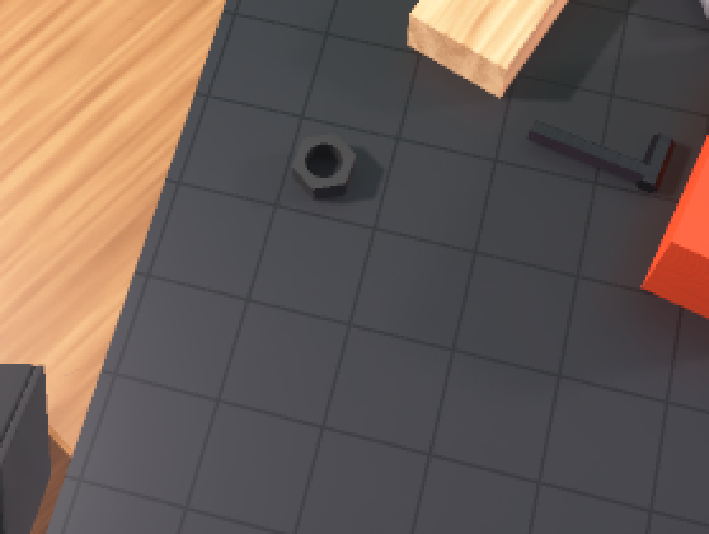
how far the nut near 324,148 from the hex key near 611,158
Roughly is fine.
About 10 cm.
What is the distance between the camera and the nut near 324,148? Roughly is fine.
About 44 cm.
Range to the hex key near 611,158? Roughly is fine.
About 44 cm.
How far does the camera sit from the spot at 661,258? Roughly is fine.
About 40 cm.
How far from the camera would you say the spot at 550,334 is? Roughly is fine.
About 42 cm.
What's the distance to the spot at 212,517 from the camera position? Roughly is fine.
About 40 cm.
